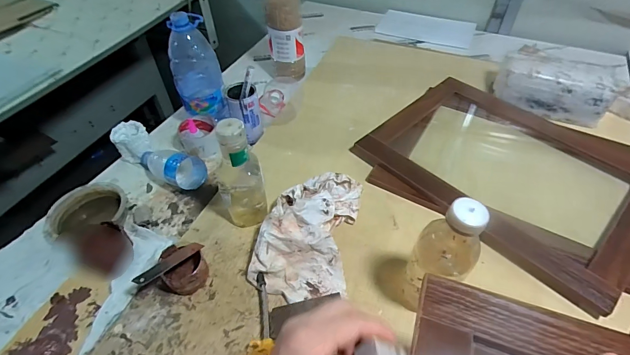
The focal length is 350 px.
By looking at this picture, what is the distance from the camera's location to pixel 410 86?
2.911 feet

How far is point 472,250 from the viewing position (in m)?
0.401

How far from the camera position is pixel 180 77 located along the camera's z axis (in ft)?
2.307

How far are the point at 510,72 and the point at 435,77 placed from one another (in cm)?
18.3

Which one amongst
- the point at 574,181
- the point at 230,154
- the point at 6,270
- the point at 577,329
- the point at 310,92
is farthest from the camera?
the point at 310,92

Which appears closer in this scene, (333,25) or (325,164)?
(325,164)

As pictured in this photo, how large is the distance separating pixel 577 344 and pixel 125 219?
650 millimetres

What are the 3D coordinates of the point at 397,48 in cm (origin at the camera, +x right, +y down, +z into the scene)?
(22.8, -35.6, 96.2)

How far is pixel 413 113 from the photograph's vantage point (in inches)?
31.05

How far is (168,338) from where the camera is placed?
48.4 centimetres

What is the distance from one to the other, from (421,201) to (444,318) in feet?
1.137

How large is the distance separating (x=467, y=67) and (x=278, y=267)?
0.735 metres

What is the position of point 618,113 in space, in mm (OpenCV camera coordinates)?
(691, -144, 790)

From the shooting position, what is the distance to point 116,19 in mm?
1175

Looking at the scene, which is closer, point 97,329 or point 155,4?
point 97,329

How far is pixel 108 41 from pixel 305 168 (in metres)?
0.806

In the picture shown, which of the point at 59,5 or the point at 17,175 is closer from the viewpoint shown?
the point at 17,175

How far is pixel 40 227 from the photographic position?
616 millimetres

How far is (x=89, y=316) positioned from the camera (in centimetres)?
52.1

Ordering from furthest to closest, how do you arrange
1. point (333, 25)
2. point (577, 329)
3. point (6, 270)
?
point (333, 25), point (6, 270), point (577, 329)

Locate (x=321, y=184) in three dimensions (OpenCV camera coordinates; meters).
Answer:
(0.011, 0.013, 0.629)

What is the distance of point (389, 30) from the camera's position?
3.700ft

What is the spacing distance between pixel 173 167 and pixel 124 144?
0.144 metres
